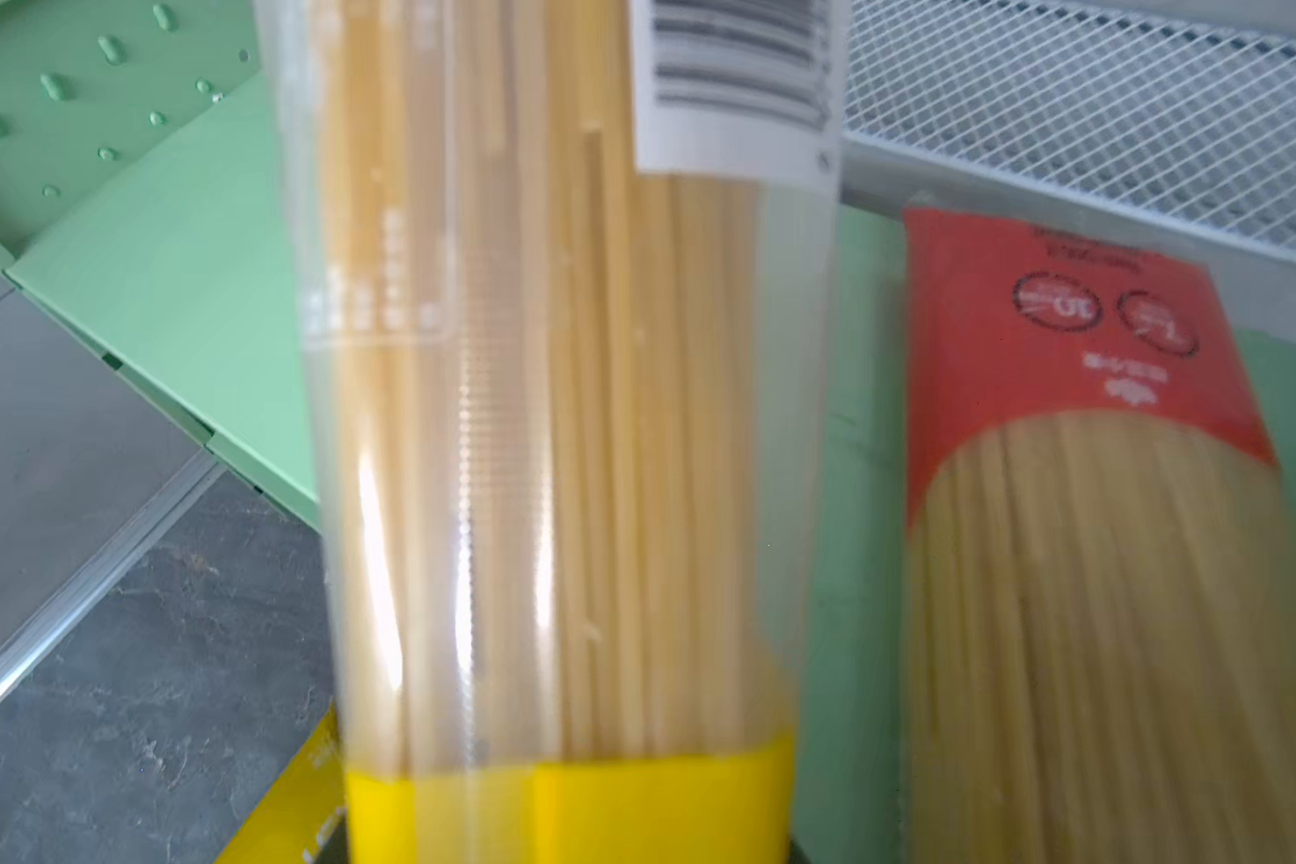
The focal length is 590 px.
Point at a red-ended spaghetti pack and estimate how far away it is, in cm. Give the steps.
Pixel: (1052, 322)
Edges: (910, 362), (1224, 318)
Size in pixels = sqrt((1224 - 910)^2 + (362 - 318)^2) = 317 px
Physical size: about 8.7 cm
Distance from the camera = focal length * physical size / size in pixels = 590 * 8.7 / 317 = 16.2 cm
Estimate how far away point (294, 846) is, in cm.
34.5
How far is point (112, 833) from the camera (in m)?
0.381
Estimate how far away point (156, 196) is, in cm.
28.4
